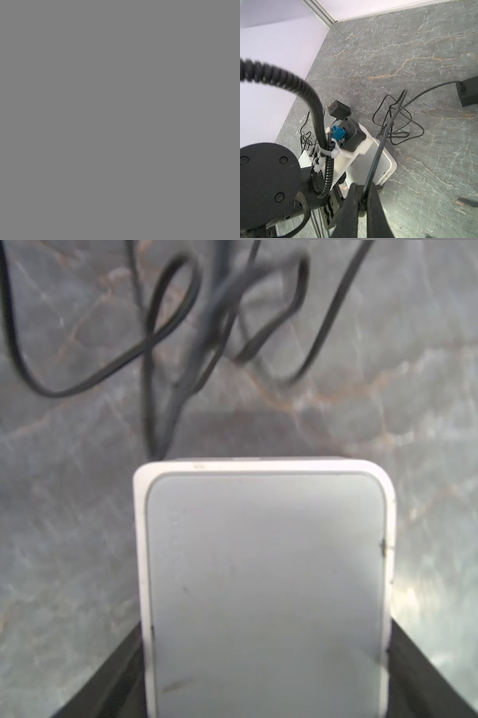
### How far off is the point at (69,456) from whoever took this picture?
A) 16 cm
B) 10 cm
B)

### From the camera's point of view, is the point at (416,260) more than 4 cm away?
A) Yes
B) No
A)

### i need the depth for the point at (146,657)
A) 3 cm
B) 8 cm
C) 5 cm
B)

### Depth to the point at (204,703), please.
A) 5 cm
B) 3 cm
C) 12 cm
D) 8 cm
D)

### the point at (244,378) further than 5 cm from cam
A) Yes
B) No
A)

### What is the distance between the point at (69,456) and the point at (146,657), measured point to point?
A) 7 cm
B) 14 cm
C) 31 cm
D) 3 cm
A)

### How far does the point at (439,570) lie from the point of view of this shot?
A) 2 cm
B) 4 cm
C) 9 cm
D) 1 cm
C)

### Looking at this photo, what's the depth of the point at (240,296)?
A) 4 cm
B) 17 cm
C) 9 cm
C)

